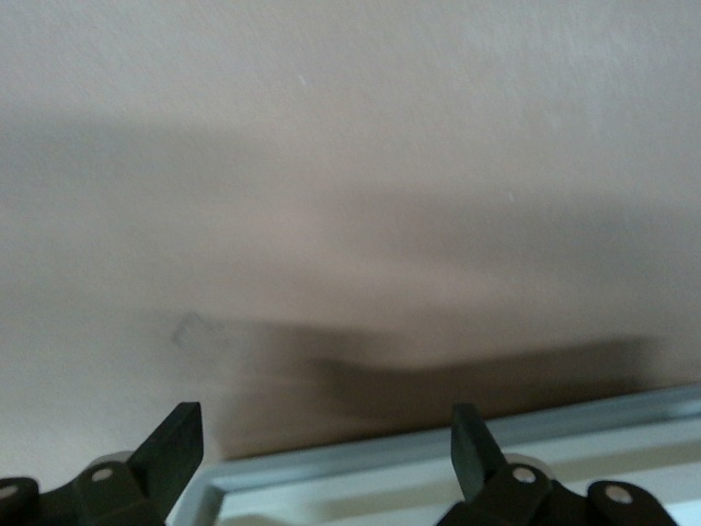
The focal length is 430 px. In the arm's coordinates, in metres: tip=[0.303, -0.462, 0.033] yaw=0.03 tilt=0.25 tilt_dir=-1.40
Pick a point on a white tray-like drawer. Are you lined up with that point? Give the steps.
White tray-like drawer: at (438, 466)
Spot straight below the gripper: (329, 365)
Error right in the picture ~ 0.052 m
Error up in the picture ~ -0.046 m
Picture right, in the arm's axes = (cos(yaw), sin(yaw)) = (cos(0.03), sin(0.03)) = (1.000, 0.030)
Picture up, in the arm's axes = (-sin(yaw), cos(yaw)) = (-0.030, 1.000)
Move = error right * picture right + error up * picture up = 0.052 * (1.000, 0.030) + (-0.046) * (-0.030, 1.000) = (0.053, -0.044) m
Target = tip + move = (0.303, -0.462) + (0.053, -0.044) = (0.356, -0.506) m
Distance to move = sqrt(0.053**2 + (-0.044)**2) = 0.069 m
Lined up (within 0.02 m)? 0.069 >= 0.02, so no
